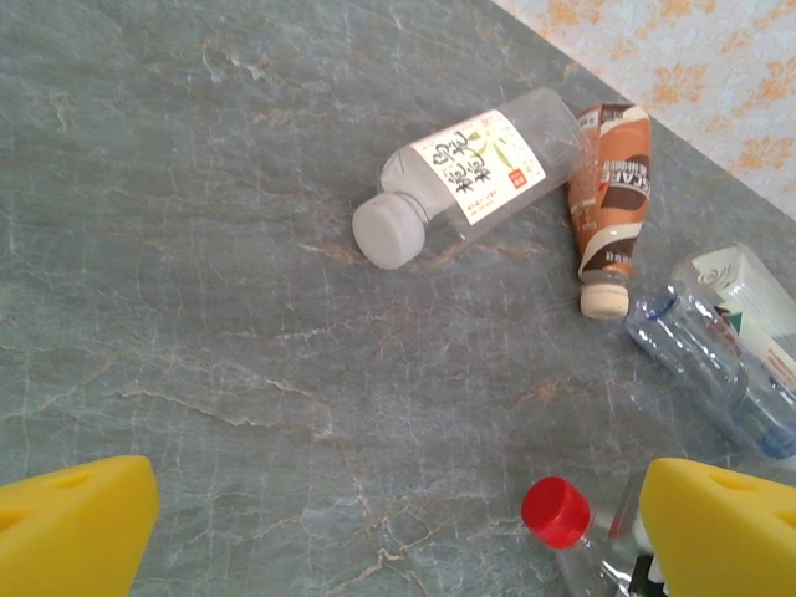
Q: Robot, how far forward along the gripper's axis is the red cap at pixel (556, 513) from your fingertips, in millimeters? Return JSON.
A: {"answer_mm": 107}
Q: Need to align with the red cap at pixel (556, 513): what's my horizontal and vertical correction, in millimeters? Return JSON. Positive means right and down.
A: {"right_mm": 80, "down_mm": 132}
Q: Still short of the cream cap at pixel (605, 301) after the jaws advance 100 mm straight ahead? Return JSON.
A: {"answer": true}
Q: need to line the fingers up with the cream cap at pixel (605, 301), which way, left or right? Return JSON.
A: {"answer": "right"}
